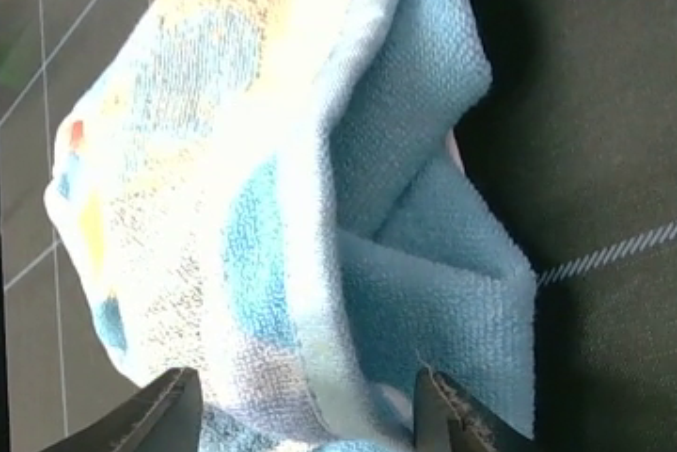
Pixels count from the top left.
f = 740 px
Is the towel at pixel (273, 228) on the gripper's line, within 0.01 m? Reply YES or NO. NO
